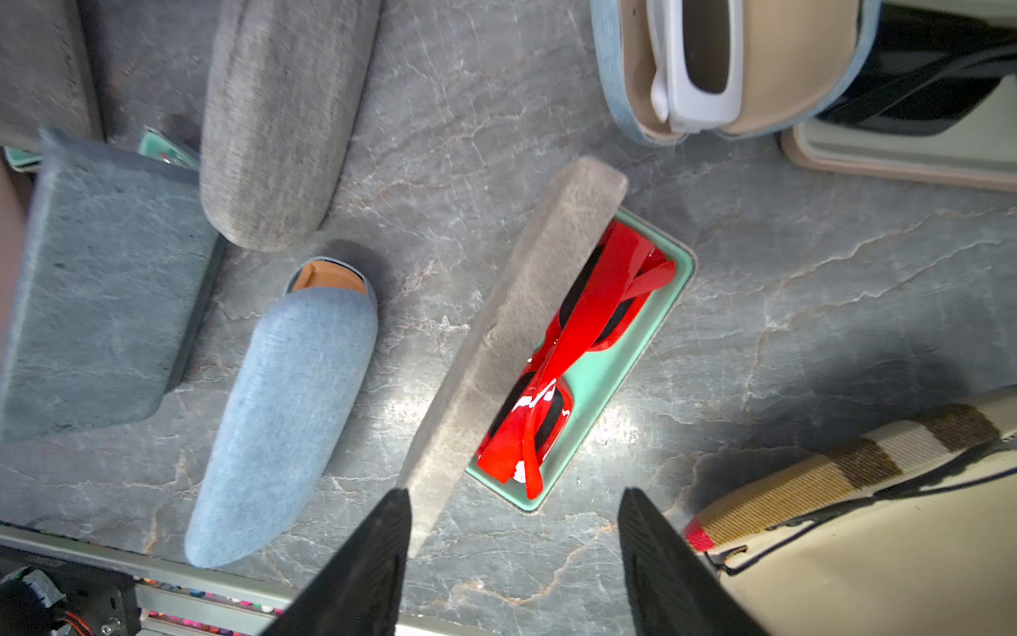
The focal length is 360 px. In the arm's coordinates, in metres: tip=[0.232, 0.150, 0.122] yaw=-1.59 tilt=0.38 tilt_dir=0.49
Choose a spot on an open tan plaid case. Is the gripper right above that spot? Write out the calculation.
Open tan plaid case: pixel (826, 473)
Where the gripper would land: (550, 376)
Error right in the image: about 0.116 m
Error up in the image: about -0.016 m
Image right, in the arm's axes = (cos(yaw), sin(yaw)) = (cos(-1.59), sin(-1.59)) = (-0.019, -1.000)
Image up, in the arm's axes = (-sin(yaw), cos(yaw)) = (1.000, -0.019)
Move = error right * image right + error up * image up = 0.116 * (-0.019, -1.000) + (-0.016) * (1.000, -0.019) = (-0.018, -0.116) m
Goal = tip + move = (0.232, 0.150) + (-0.018, -0.116) = (0.214, 0.034) m
Length of the move = sqrt((-0.018)^2 + (-0.116)^2) = 0.117 m
Lined up (within 0.02 m)? 0.117 >= 0.02, so no
